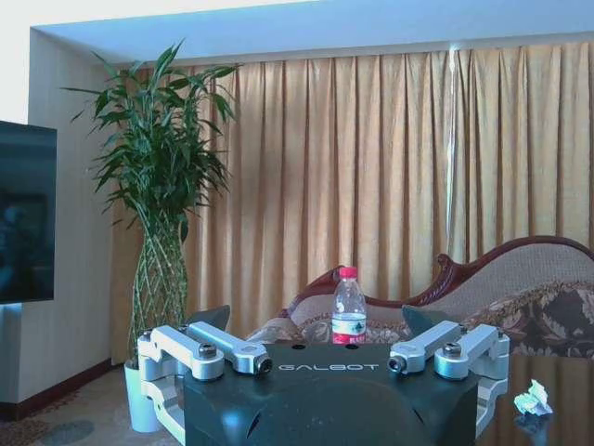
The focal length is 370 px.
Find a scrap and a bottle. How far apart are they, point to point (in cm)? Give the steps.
Scrap: at (533, 397), depth ≈ 55.1 cm
Bottle: at (348, 305), depth ≈ 66.6 cm
Gap in the image plane ≈ 29.0 cm
Depth gap = 66.6 − 55.1 = 11.5 cm
Distance = √(gap in the image plane² + depth gap²) = √(29.0² + 11.5²) = 31.2 cm
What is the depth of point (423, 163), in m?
2.52
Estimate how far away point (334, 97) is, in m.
2.67
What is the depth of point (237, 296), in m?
2.71
